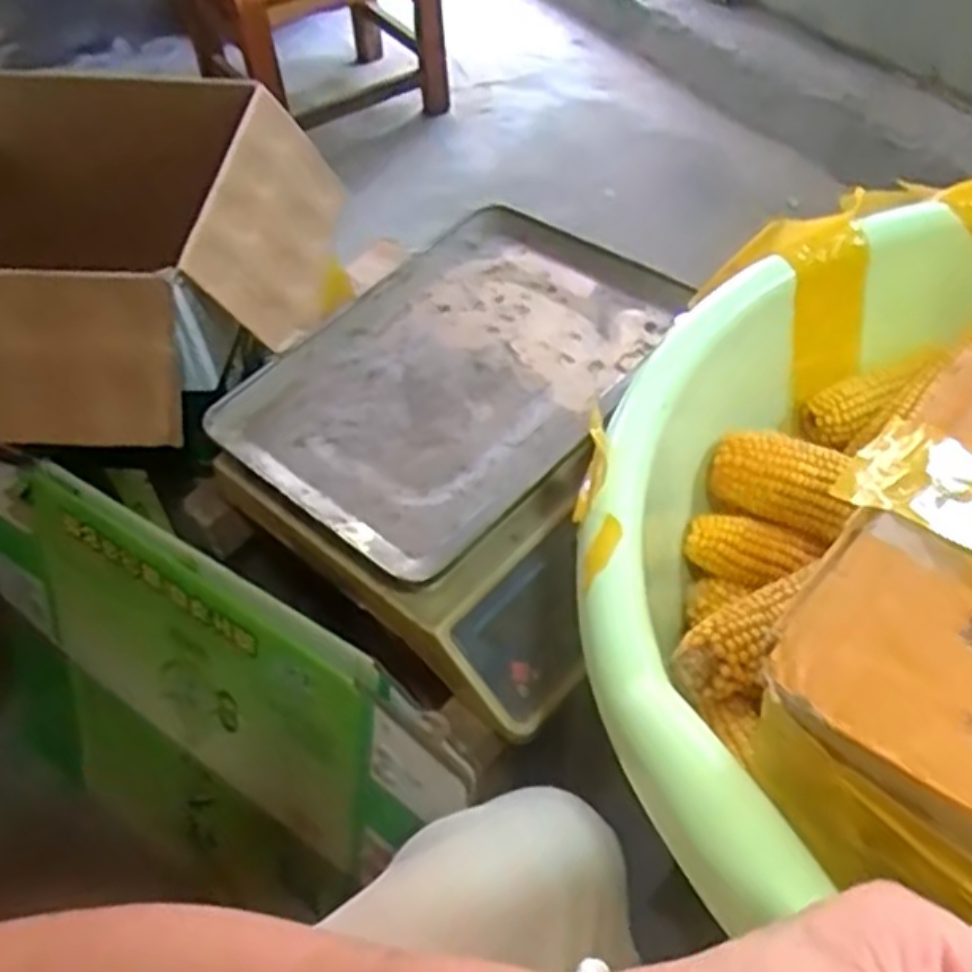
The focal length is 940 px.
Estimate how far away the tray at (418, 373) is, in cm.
70.7
